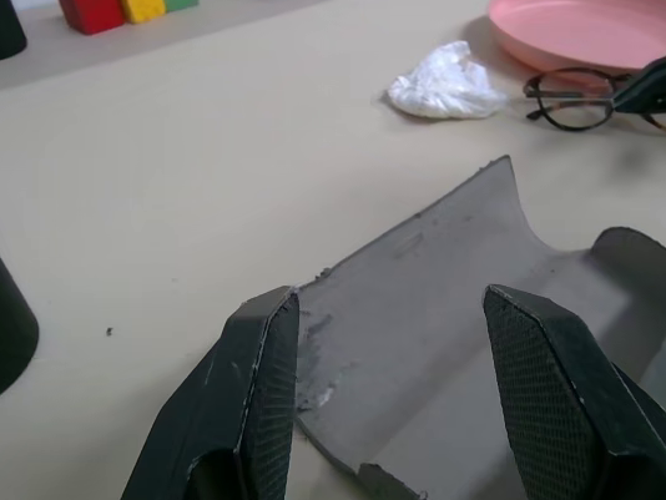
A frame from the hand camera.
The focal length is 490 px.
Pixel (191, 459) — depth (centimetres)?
Approximately 5.9 centimetres.

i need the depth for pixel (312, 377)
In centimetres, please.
Approximately 18.2 centimetres.

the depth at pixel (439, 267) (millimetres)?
Approximately 217 millimetres.

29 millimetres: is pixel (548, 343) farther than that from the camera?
Yes.

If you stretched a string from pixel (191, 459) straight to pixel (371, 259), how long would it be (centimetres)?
Approximately 15.4 centimetres.

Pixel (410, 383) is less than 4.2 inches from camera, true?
No.

